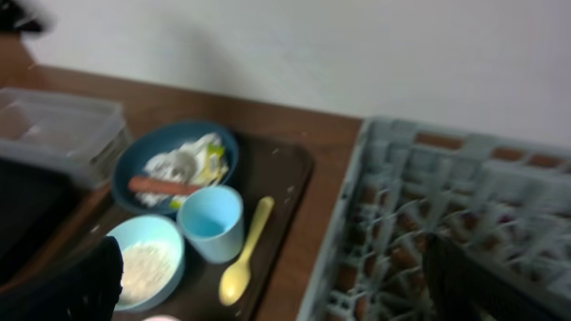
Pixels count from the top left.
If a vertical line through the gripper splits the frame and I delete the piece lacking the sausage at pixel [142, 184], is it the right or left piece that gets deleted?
right
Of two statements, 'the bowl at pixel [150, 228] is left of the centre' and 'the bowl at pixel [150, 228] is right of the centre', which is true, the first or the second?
the first
